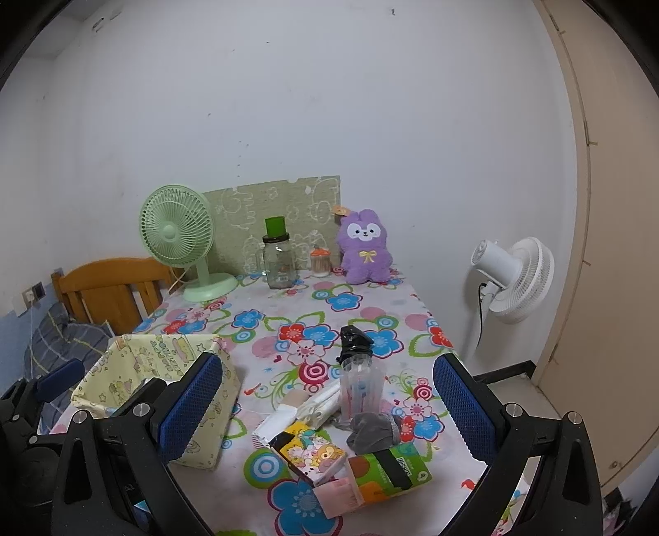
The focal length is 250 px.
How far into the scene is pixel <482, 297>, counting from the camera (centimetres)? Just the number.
69.7
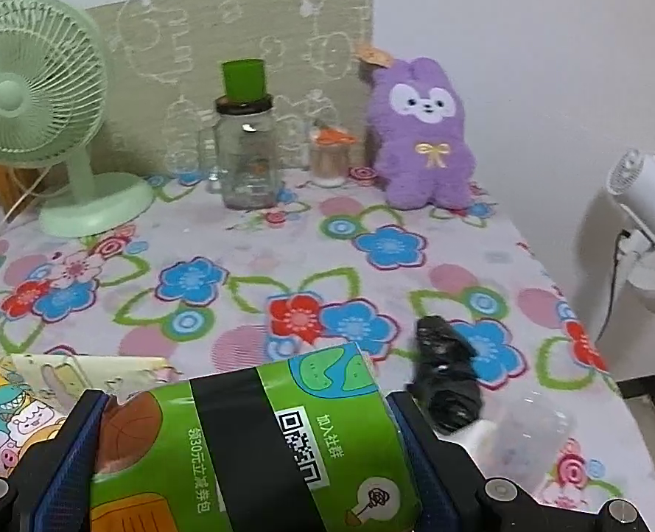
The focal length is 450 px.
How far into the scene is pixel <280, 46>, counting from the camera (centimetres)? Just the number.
60.0
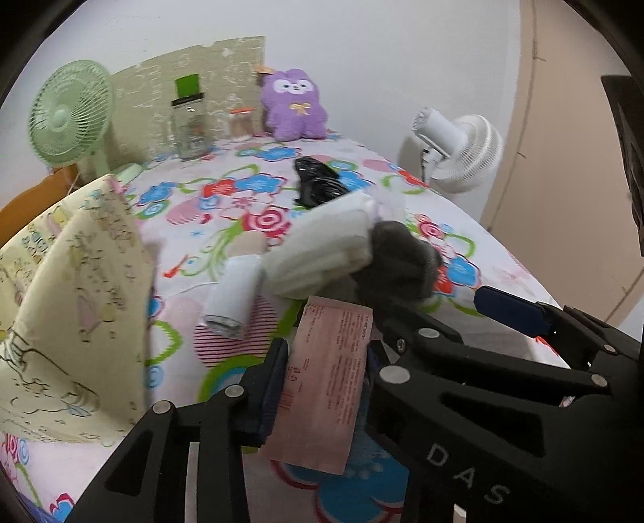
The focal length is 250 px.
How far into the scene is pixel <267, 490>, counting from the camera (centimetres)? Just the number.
8.5
